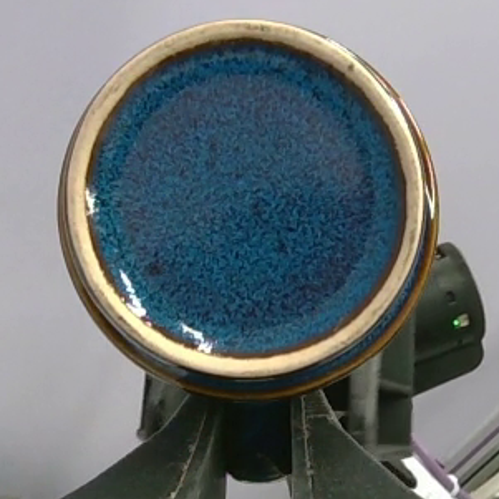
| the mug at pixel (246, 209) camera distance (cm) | 10.1 |
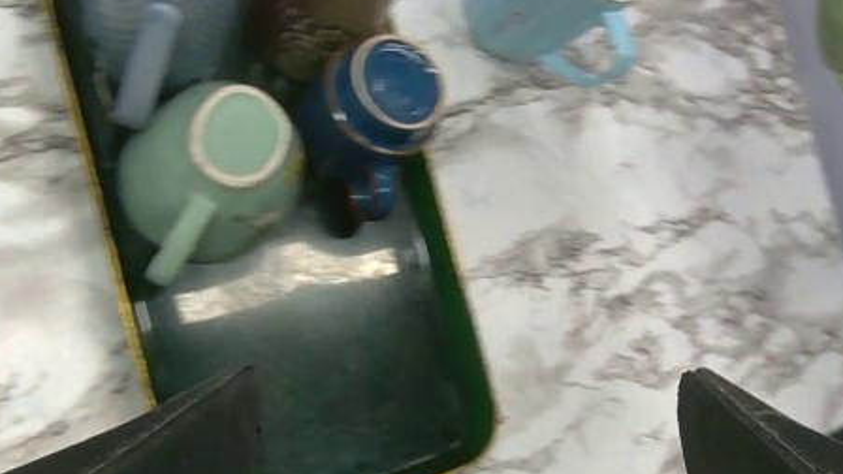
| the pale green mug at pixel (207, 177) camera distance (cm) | 32.8 |
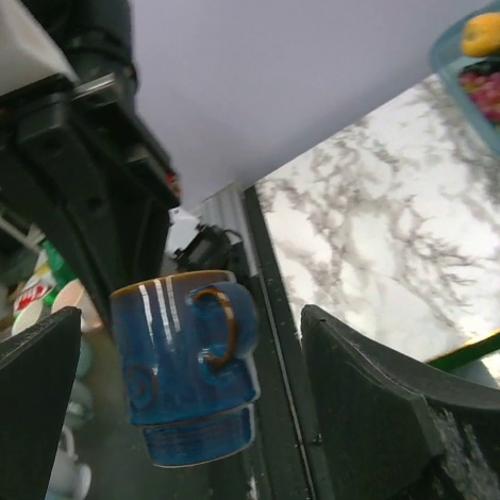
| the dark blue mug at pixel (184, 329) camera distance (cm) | 17.9 |
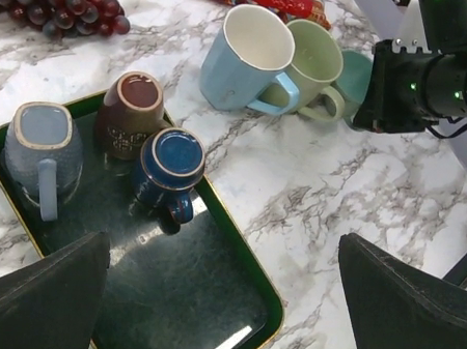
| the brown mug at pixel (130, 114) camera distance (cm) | 37.0 |
